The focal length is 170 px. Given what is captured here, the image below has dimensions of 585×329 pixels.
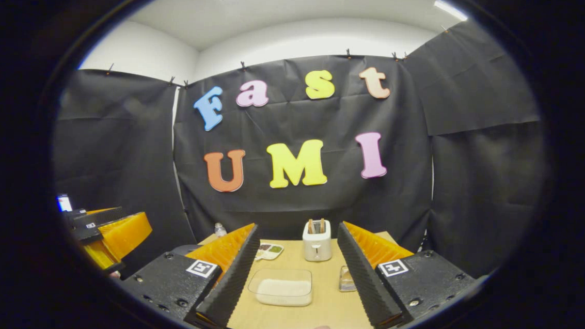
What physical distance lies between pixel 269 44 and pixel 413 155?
1522 mm

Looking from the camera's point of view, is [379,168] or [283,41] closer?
[379,168]

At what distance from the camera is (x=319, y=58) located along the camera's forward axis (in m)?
0.993

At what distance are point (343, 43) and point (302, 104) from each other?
836 mm

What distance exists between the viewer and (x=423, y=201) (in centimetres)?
82.0

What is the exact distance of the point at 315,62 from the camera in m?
0.999

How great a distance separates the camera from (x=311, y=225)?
0.717 m

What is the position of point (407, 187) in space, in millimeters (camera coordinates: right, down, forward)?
(723, 171, 855)

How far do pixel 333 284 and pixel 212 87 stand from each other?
59.31 inches

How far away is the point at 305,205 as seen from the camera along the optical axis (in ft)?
3.190

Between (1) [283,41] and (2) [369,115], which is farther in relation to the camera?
(1) [283,41]

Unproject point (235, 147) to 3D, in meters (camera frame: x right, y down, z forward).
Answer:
(-0.373, -0.125, 1.036)

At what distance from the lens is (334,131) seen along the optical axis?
38.44 inches

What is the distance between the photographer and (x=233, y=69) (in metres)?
1.065

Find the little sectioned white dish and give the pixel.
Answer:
[269,251]

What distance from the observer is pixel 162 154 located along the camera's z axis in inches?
34.31

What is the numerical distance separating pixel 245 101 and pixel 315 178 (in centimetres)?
74.4

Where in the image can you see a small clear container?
(347, 279)
